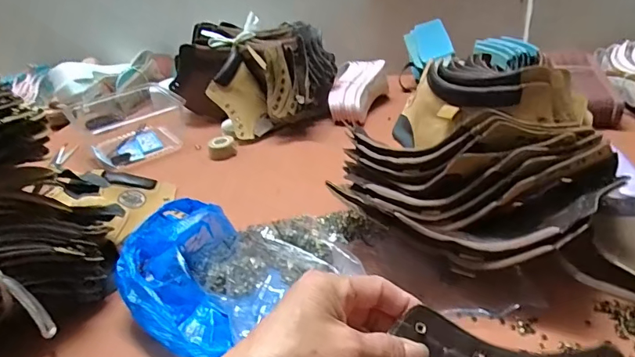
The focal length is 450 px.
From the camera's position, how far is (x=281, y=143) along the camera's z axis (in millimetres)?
800

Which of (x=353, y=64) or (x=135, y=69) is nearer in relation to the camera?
(x=353, y=64)

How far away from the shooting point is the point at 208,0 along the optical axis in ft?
4.913

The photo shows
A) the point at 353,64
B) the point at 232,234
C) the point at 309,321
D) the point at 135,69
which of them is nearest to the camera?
the point at 309,321

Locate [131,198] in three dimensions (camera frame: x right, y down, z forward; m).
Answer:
(-0.289, 0.031, 0.685)

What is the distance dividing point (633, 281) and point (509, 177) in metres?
0.155

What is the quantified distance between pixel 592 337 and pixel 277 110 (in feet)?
1.852

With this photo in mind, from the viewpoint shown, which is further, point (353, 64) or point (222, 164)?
point (353, 64)

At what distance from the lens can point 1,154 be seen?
16.80 inches

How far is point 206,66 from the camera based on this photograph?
881 mm

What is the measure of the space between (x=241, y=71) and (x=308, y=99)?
6.05 inches

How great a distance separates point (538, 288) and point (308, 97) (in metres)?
0.496

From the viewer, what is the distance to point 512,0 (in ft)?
3.273

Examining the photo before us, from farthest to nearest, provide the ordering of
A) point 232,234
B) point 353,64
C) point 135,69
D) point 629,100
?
point 135,69
point 353,64
point 629,100
point 232,234

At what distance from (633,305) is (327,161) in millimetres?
435

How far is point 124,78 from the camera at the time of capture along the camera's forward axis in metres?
1.094

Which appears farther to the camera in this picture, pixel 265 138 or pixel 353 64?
pixel 353 64

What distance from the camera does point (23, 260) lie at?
1.409ft

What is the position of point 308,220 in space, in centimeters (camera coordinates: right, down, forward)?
(-1.3, 5.5, 58.5)

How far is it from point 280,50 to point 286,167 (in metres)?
0.213

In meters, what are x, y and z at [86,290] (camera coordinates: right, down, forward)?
(-0.257, 0.124, 0.490)

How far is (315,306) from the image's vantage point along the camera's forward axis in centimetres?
22.4

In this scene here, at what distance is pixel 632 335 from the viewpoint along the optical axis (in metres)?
0.403
